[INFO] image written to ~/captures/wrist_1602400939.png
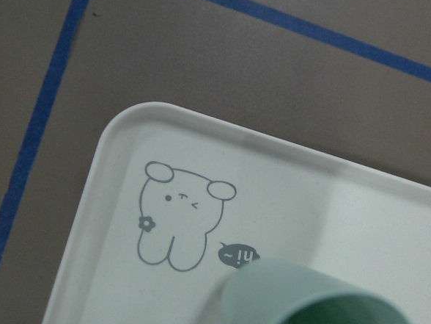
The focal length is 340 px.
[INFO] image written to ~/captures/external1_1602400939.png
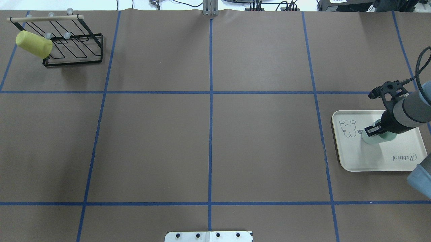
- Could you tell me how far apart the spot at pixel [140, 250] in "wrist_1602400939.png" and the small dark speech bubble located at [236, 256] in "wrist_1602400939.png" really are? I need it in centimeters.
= 5.9
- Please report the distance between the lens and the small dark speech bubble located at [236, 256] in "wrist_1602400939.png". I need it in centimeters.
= 21.2
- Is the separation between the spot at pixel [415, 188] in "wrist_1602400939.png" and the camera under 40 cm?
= Yep.
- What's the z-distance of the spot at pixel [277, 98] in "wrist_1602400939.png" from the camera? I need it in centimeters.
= 22.0
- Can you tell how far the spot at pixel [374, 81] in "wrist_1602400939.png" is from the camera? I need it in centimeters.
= 23.0
